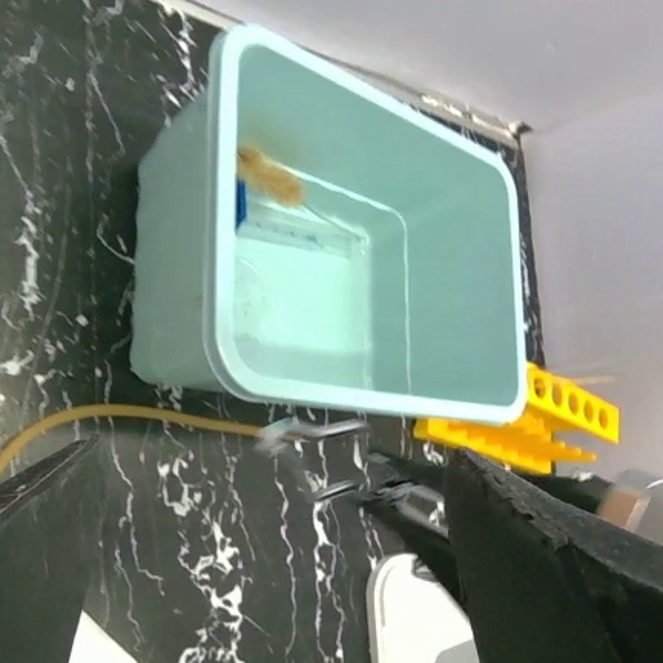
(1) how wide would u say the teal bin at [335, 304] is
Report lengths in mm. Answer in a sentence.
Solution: From the image, the width of the teal bin at [335, 304] is estimated at 298 millimeters.
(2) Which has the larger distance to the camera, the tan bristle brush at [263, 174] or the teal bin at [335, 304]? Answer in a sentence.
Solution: Of the tan bristle brush at [263, 174] and the teal bin at [335, 304], the one with the larger depth is the teal bin.
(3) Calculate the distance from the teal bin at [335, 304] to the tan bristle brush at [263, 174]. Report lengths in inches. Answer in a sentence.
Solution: The tan bristle brush at [263, 174] lies at a distance from the teal bin at [335, 304] of about 5.6 inches.
